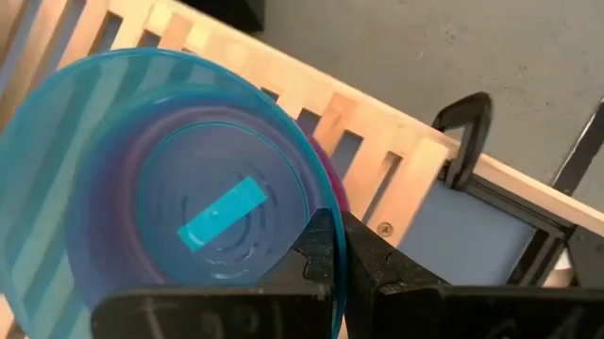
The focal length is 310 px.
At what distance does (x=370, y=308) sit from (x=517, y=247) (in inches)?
13.43

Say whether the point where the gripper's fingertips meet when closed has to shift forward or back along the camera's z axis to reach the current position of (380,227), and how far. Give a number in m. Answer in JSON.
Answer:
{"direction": "forward", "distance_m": 0.056}

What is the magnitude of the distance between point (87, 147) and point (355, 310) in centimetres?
11.5

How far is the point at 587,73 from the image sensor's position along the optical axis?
1046 mm

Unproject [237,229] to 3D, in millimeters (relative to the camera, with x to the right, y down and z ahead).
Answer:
(-28, 24, 128)

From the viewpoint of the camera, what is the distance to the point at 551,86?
1056 millimetres

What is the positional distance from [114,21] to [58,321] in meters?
0.17

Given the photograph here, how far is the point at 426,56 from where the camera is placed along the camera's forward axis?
3.558ft

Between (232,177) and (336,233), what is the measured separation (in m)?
0.06

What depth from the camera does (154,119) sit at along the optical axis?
12.0cm

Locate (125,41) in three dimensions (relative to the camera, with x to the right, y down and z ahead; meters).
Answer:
(-0.106, -0.078, 0.180)

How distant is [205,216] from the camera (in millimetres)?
129

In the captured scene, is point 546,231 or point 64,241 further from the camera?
point 546,231

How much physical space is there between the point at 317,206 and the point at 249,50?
0.10 m

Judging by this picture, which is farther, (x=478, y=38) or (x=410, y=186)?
(x=478, y=38)

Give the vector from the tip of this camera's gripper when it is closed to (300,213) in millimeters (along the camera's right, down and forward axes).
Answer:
(-12, -2, 14)

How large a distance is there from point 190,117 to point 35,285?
0.09 metres

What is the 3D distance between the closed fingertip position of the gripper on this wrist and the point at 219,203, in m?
0.05

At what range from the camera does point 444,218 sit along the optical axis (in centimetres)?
32.6

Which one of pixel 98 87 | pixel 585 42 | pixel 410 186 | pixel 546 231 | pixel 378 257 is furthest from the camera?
pixel 585 42

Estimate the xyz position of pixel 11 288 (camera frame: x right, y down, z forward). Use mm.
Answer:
(-106, 42, 109)

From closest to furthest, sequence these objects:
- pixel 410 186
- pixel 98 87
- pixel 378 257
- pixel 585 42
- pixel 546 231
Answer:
pixel 378 257 → pixel 98 87 → pixel 410 186 → pixel 546 231 → pixel 585 42

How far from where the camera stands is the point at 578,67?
1.05 m

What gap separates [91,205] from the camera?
0.12 metres

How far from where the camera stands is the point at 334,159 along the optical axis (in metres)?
0.17

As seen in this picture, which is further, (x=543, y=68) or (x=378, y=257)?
(x=543, y=68)

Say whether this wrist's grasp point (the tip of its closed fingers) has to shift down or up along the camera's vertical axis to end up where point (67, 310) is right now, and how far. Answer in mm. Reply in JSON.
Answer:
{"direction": "down", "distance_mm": 34}
